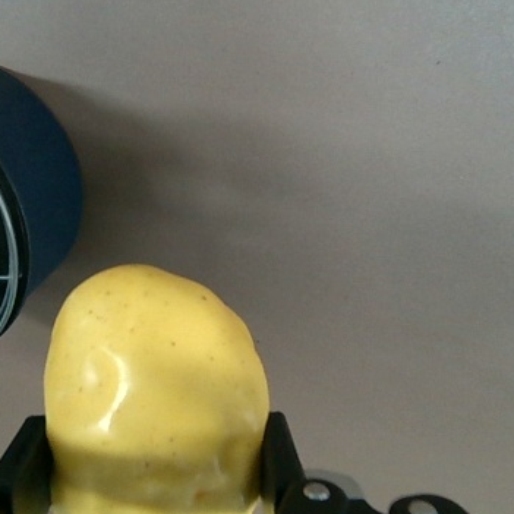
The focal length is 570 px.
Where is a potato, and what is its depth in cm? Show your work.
Location: (153, 413)
Opposite edges: (46, 422), (265, 422)
Size in pixels = 265 - 46 = 219 px
Physical size ≈ 5.3 cm
Depth = focal length × physical size / size in pixels = 570 × 5.3 / 219 = 13.8 cm
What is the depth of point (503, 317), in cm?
32.6
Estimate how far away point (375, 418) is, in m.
0.372
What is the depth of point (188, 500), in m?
0.130
